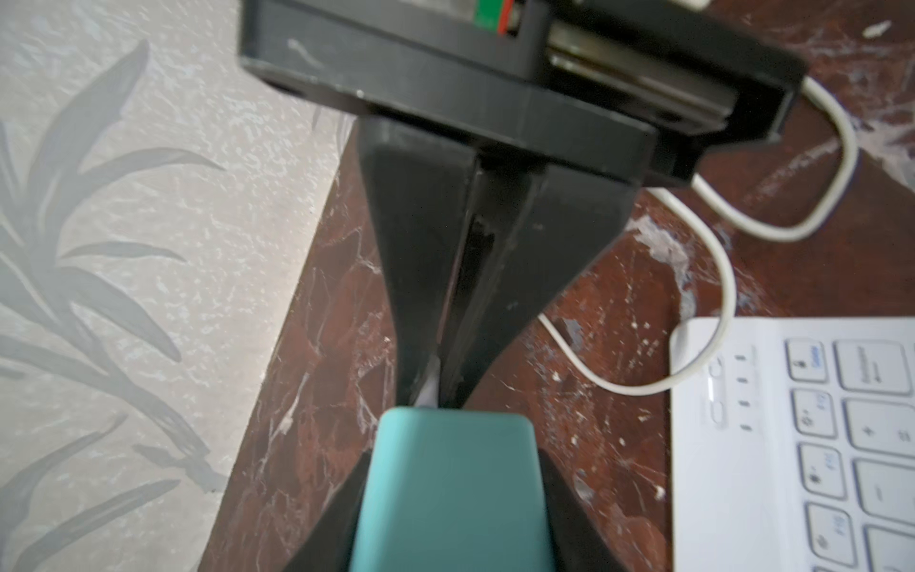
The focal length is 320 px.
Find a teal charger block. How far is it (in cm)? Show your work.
Location: (452, 511)
Edge pixels: (364, 489), (543, 489)
Span in pixels = 543 - 364 = 179 px
Physical span ~ 4.0 cm
Distance from the camera = focal length * physical span / span in pixels = 320 * 4.0 / 179 = 7.2 cm
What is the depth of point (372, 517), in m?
0.066
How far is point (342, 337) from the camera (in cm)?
33.2
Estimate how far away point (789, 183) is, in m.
0.139
